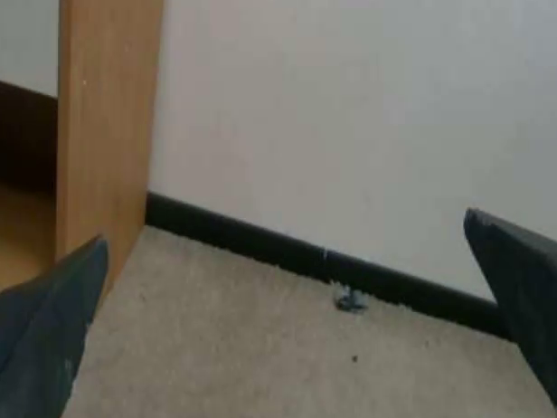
Query: What's the depth of the point at (4, 213) in this frame?
Options: 40.1 centimetres | 24.7 centimetres | 15.2 centimetres | 65.2 centimetres
Result: 65.2 centimetres
Query: How far back from the point at (169, 375) is the point at (154, 194) along the optical axis?
Options: 12.7 centimetres | 24.2 centimetres
Result: 24.2 centimetres
Query: How much distance lies between the point at (278, 11) and the point at (364, 223), point to point?
Options: 34.5 centimetres | 48.8 centimetres
Result: 34.5 centimetres
Query: Compare the depth of the point at (364, 223) and the point at (8, 194); which is closer to the camera?
Options: the point at (364, 223) | the point at (8, 194)
Result: the point at (8, 194)
Query: how far is the point at (429, 380) from the point at (154, 194) in real life
Options: 56.3 centimetres | 90.4 centimetres | 35.0 centimetres
Result: 56.3 centimetres
